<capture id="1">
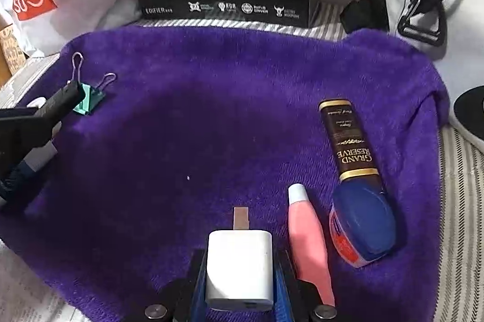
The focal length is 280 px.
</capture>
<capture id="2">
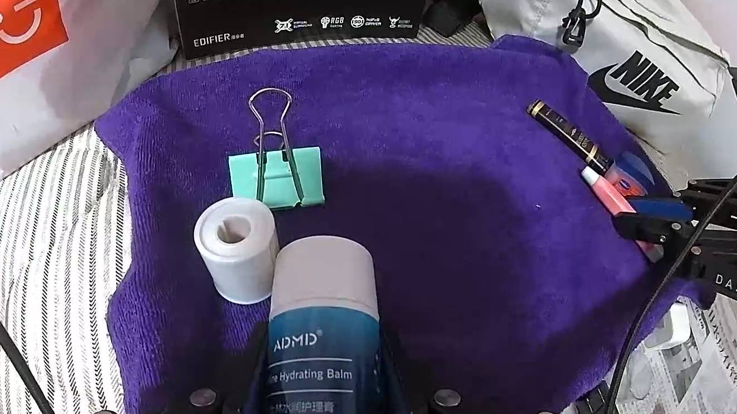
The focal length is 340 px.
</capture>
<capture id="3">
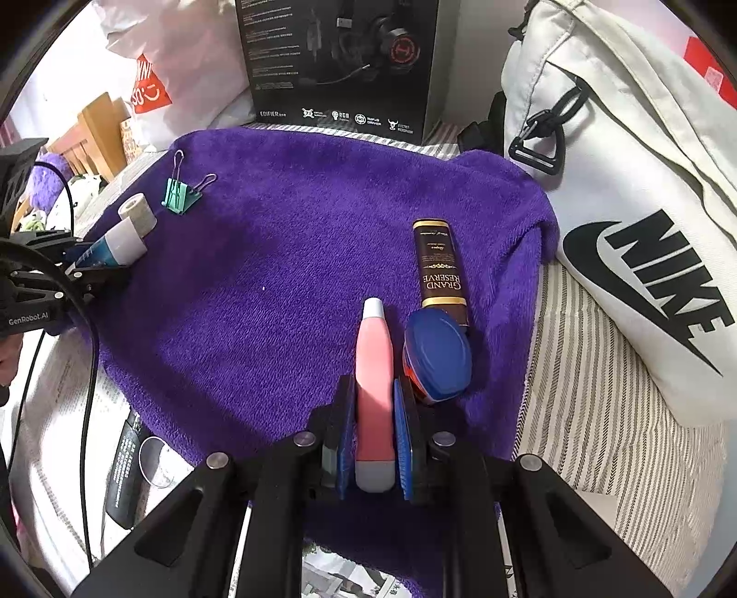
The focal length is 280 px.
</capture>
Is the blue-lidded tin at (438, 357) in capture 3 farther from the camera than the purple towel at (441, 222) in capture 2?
No.

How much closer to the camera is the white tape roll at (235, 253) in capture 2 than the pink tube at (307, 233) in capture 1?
2.1 cm.

